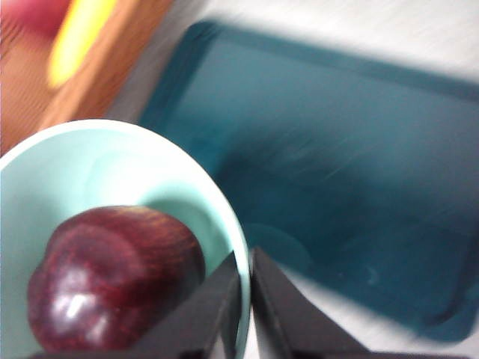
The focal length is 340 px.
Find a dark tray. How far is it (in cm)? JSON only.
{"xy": [341, 156], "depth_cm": 23.1}
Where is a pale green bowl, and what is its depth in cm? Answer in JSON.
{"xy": [77, 166], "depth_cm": 14.8}
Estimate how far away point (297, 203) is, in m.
0.231
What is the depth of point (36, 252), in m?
0.157
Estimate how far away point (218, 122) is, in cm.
26.4
